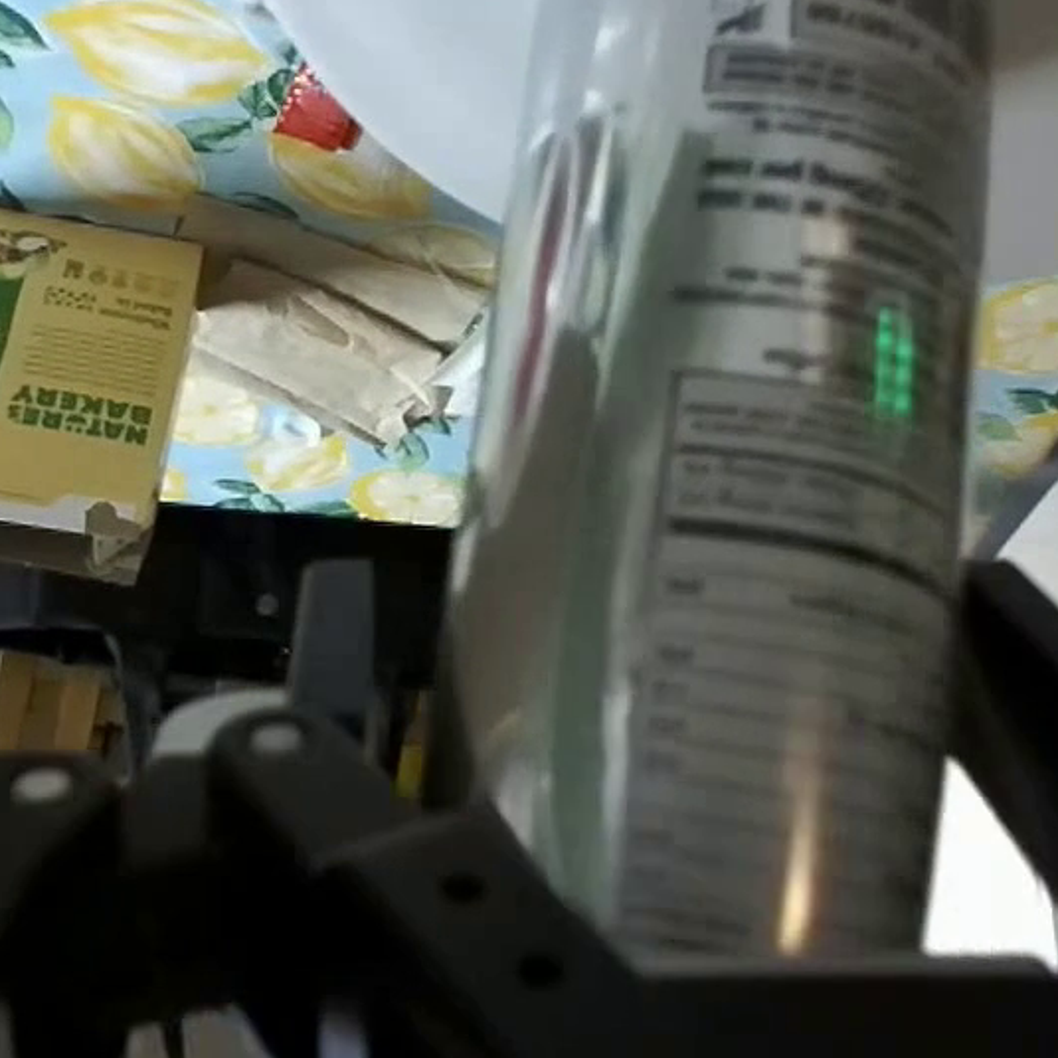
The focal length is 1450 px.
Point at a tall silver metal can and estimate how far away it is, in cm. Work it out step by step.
Location: (734, 329)
Opposite edges: (481, 392), (967, 432)
Size in the image = √((967 - 481)² + (432 - 392)²) = 488 px
True size ≈ 5.0 cm
Distance = focal length · true size / size in the image = 1450 · 5.0 / 488 = 14.9 cm
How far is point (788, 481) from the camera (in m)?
0.135
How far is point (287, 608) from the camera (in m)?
0.958
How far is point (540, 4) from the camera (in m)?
0.187
